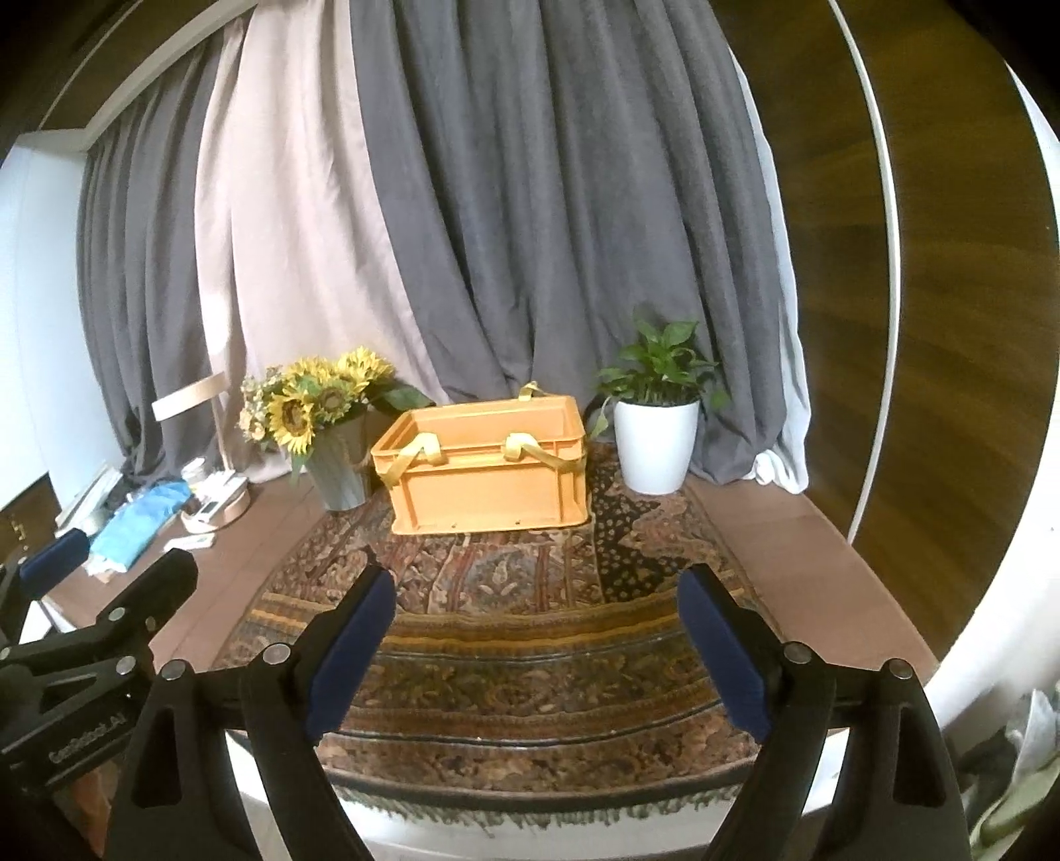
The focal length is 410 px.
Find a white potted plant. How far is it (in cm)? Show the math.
Pixel: (656, 396)
Edges: (599, 374), (697, 422)
Size in the image = √((697 − 599)² + (422 − 374)²) = 109 px
Physical size ≈ 16.7 cm
Depth = focal length × physical size / size in the image = 410 × 16.7 / 109 = 62.8 cm
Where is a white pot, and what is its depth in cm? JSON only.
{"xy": [656, 438], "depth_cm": 59.6}
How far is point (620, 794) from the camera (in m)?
0.232
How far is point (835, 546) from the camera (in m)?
0.463
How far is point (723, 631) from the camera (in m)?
0.078
